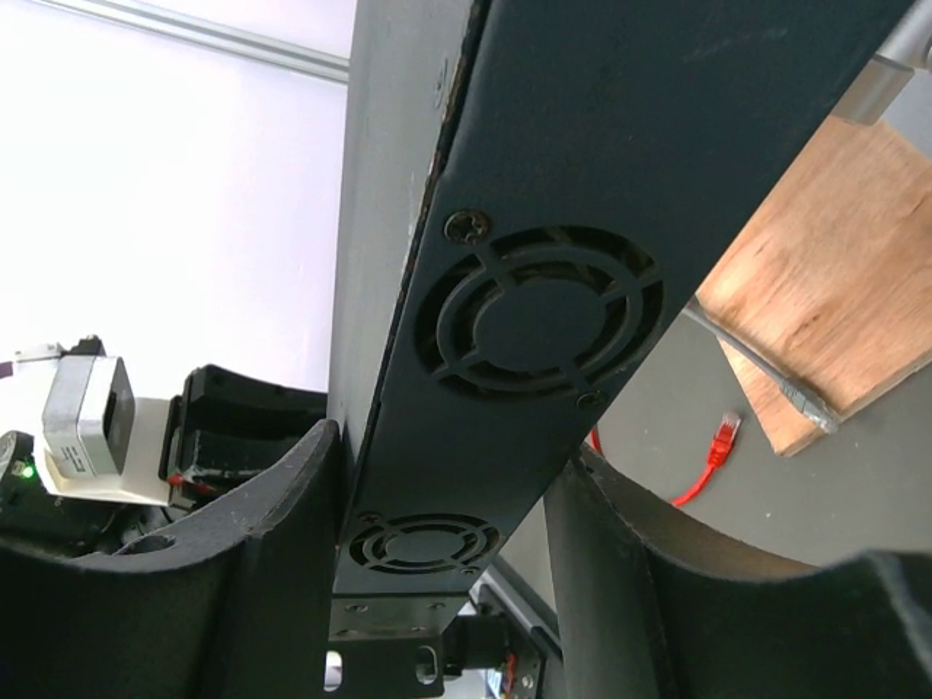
distance left right from fingers to the wooden board at [823, 283] in centimeters? Answer in JSON. Positive means right.
Answer:
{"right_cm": 22.9}
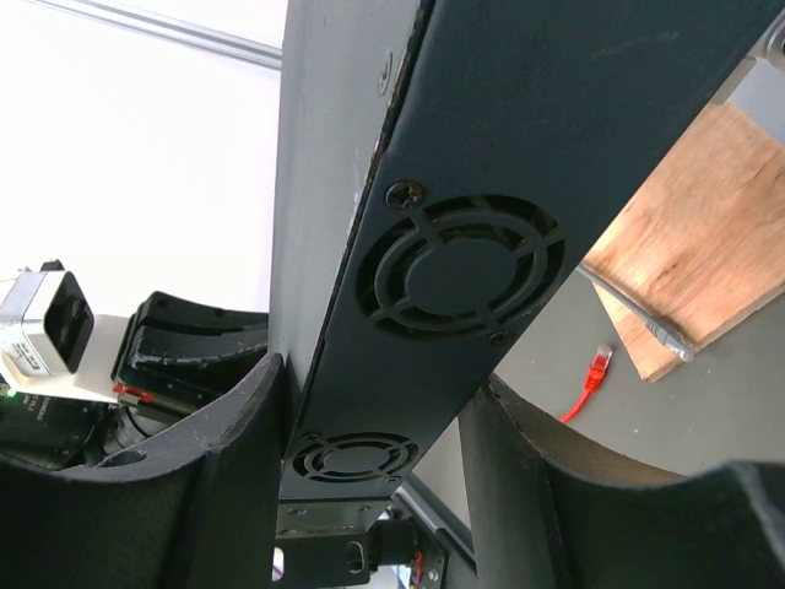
distance left right from fingers to the wooden board at [693, 248] in centimeters? Answer in JSON. Use signs: + is right.
Answer:
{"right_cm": 22.5}
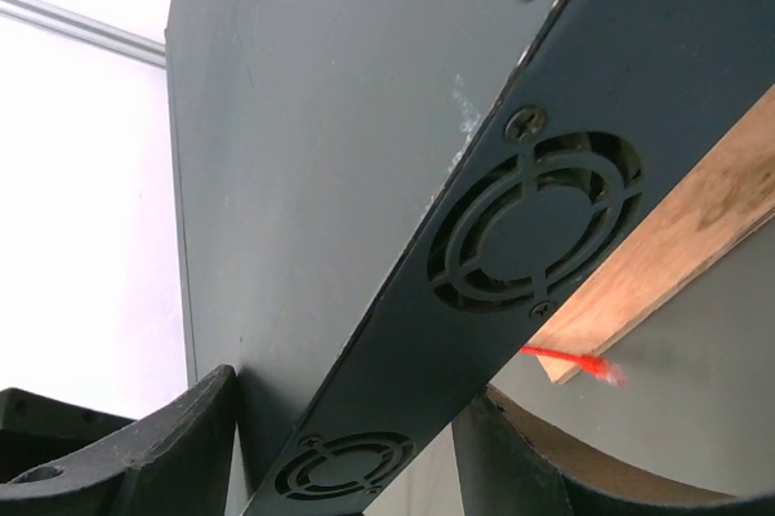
distance left right from fingers to the wooden board at [721, 201] in centimeters? Answer in JSON. Positive means right.
Answer:
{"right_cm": 23.0}
